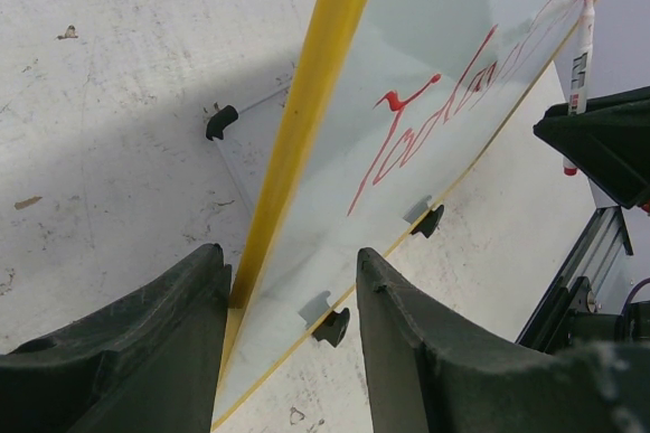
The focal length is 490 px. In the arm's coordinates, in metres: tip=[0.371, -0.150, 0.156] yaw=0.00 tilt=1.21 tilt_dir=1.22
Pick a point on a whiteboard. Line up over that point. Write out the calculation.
Whiteboard: pixel (464, 20)
Where the gripper would land: (289, 255)
Offset right in the picture ≈ 0.015 m
Offset up in the picture ≈ 0.061 m
Picture right, in the arm's axes = (cos(yaw), sin(yaw)) = (cos(0.00), sin(0.00)) = (1.000, 0.000)
Picture up, in the arm's axes = (-sin(yaw), cos(yaw)) = (0.000, 1.000)
Move = offset right × picture right + offset up × picture up = 0.015 × (1.000, 0.000) + 0.061 × (0.000, 1.000) = (0.015, 0.061) m
Target = tip + move = (0.371, -0.150) + (0.015, 0.061) = (0.386, -0.089) m
Length of the move = √(0.015² + 0.061²) = 0.063 m
Lined up to begin with (within 0.02 m)? 0.063 ≥ 0.02, so no
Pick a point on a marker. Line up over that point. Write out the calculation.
Marker: pixel (580, 104)
Where the gripper would land: (289, 255)
Offset right in the picture ≈ 0.240 m
Offset up in the picture ≈ 0.111 m
Picture right, in the arm's axes = (cos(yaw), sin(yaw)) = (cos(0.00), sin(0.00)) = (1.000, 0.000)
Picture up, in the arm's axes = (-sin(yaw), cos(yaw)) = (0.000, 1.000)
Move = offset right × picture right + offset up × picture up = 0.240 × (1.000, 0.000) + 0.111 × (0.000, 1.000) = (0.240, 0.111) m
Target = tip + move = (0.371, -0.150) + (0.240, 0.111) = (0.611, -0.039) m
Length of the move = √(0.240² + 0.111²) = 0.264 m
Lined up to begin with (within 0.02 m)? 0.264 ≥ 0.02, so no
